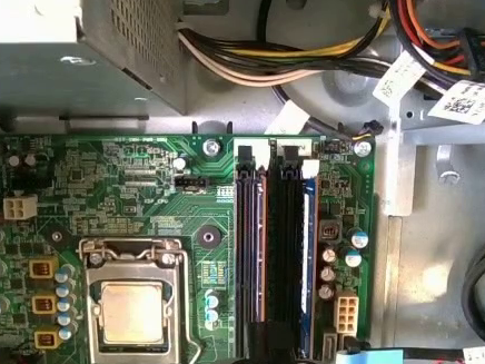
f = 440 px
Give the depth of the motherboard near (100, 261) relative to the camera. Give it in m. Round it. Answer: Estimated at 0.22 m.
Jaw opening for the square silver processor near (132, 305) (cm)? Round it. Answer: 3 cm wide.
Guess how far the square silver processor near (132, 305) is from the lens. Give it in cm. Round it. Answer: 22 cm from the camera.
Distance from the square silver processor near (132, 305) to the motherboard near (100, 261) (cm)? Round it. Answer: Approximately 3 cm.
